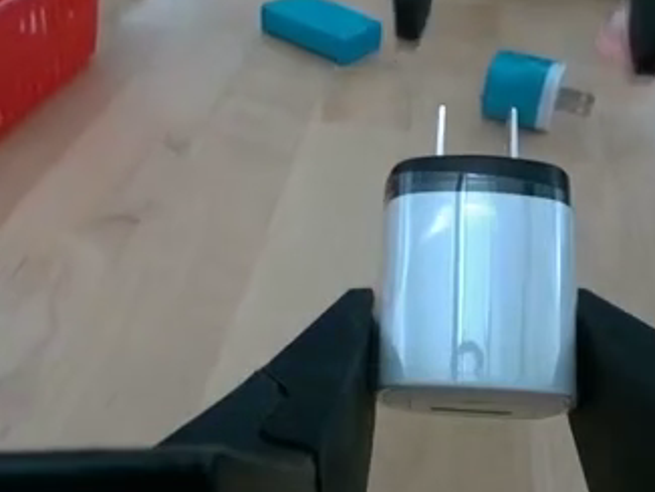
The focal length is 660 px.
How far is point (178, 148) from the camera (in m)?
0.279
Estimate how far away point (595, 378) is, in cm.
8.7
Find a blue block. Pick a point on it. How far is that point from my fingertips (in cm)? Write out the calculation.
Where the fingertips would meet: at (464, 312), depth ≈ 11.0 cm
Blue block: at (311, 21), depth ≈ 35.2 cm
Forward = object depth − fingertip depth = 35.2 − 11.0 = 24.2 cm
Right of the fingertips ≈ -6.0 cm
Down from the fingertips ≈ -11.5 cm
Straight-line distance = √(forward² + right² + down²) = √(24.2² + (-6.0)² + (-11.5)²) = 27.5 cm
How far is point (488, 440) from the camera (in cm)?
18.4
